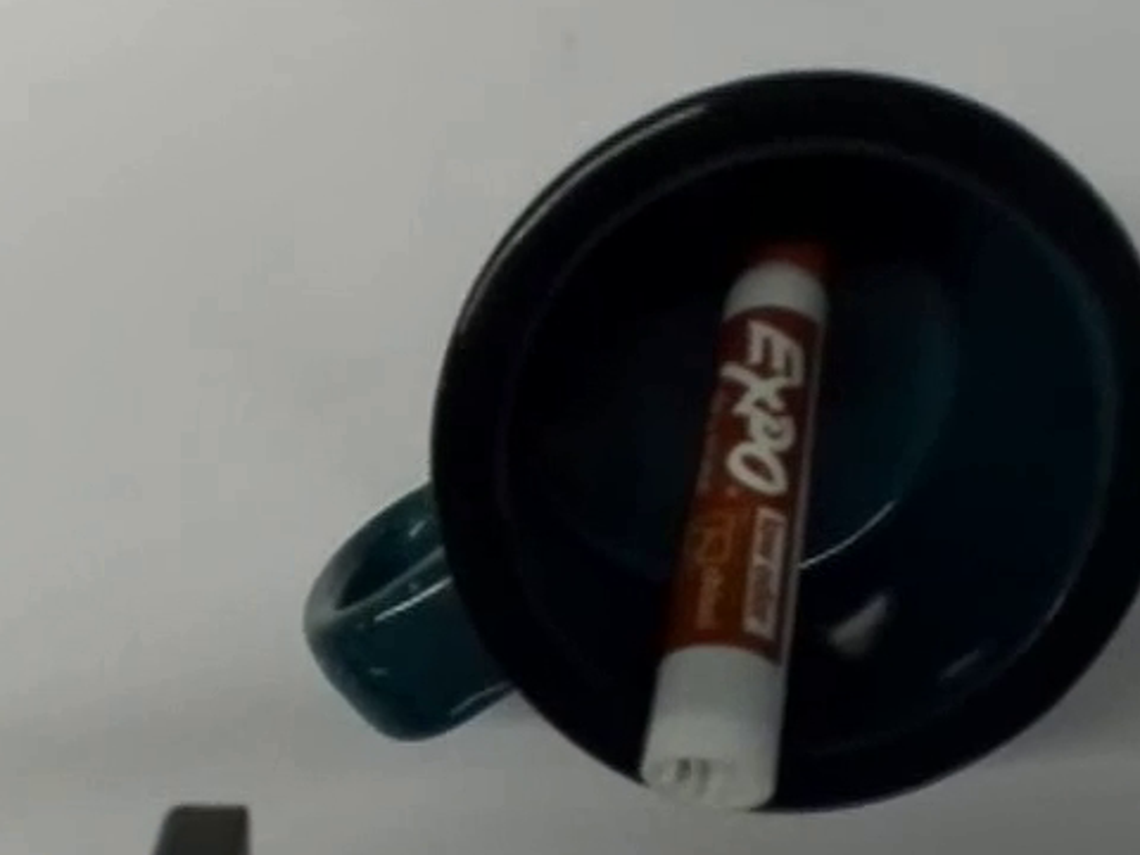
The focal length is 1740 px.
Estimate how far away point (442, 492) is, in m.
0.243
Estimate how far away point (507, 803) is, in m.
0.360
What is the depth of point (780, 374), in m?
0.265
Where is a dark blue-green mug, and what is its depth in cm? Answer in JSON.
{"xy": [998, 414], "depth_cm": 28.1}
